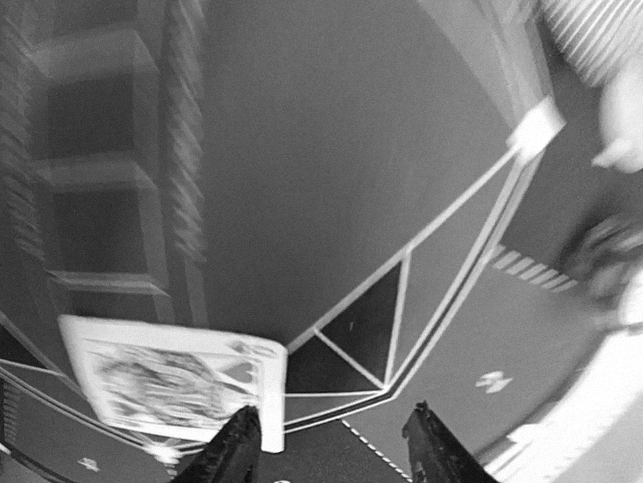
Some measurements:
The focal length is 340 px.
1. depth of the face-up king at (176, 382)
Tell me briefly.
It's 5 in away.
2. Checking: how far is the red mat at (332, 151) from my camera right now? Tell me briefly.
4 in or so.
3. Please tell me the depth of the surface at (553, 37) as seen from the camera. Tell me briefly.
Close to 3 in.
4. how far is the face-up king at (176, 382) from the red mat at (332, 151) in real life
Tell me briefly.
Roughly 4 in in a straight line.
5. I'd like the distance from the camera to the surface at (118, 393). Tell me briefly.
Looks like 5 in.
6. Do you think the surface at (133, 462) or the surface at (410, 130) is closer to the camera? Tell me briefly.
That's the surface at (410, 130).
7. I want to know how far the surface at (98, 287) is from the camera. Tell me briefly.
4 in from the camera.
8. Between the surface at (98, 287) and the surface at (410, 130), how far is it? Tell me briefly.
Roughly 5 in in a straight line.
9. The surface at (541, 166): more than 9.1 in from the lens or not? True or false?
False.
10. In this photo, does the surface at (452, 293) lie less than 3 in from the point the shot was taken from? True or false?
False.
